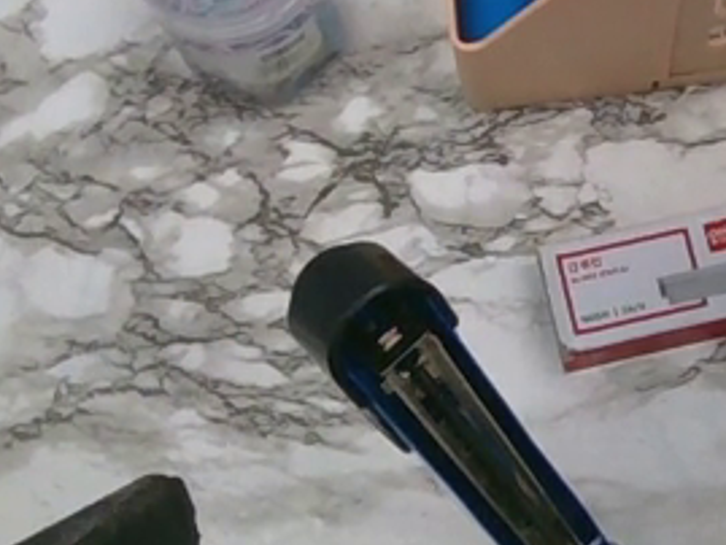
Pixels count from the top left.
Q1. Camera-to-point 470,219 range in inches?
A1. About 15.4 inches.

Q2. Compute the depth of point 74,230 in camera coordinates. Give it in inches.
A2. About 16.3 inches.

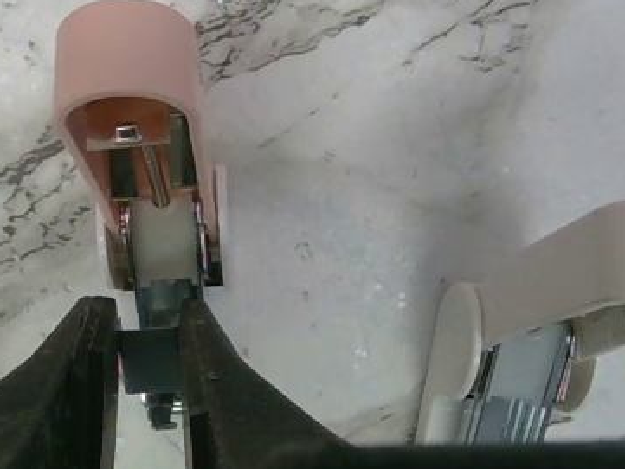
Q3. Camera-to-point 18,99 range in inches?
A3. About 6.5 inches.

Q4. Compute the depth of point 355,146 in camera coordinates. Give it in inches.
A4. About 6.9 inches.

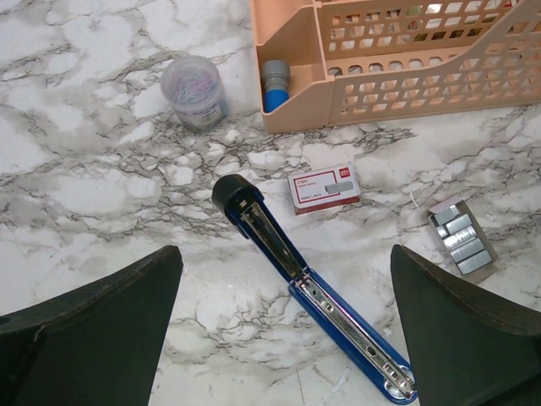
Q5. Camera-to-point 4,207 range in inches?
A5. About 16.0 inches.

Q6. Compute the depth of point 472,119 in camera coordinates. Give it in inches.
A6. About 15.4 inches.

